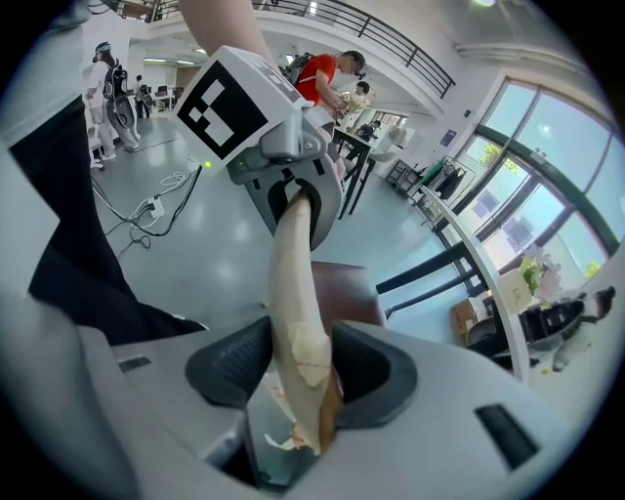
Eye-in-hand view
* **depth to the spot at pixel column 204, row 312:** 22.6 in
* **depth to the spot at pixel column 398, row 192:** 135.8 in
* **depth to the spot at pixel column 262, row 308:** 27.5 in
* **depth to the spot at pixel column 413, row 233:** 83.8 in
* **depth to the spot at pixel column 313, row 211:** 5.6 in
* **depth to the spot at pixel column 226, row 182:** 47.6 in
